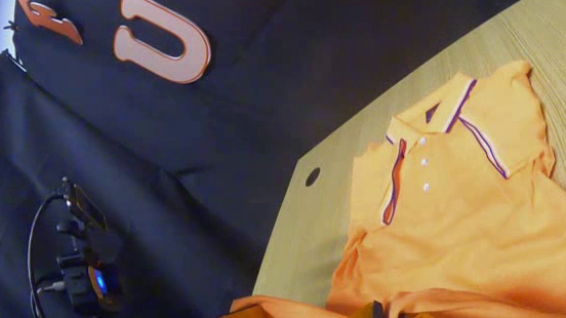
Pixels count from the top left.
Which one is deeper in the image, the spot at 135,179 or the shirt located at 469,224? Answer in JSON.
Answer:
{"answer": "spot at 135,179"}
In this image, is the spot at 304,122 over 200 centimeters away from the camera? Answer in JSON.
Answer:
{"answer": false}
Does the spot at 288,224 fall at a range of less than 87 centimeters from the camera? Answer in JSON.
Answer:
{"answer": true}
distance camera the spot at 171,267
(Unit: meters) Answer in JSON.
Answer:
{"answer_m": 1.109}
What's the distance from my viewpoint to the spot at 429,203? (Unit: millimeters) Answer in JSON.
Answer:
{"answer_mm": 316}
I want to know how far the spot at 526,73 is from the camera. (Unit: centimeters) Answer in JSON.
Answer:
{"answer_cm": 30.1}
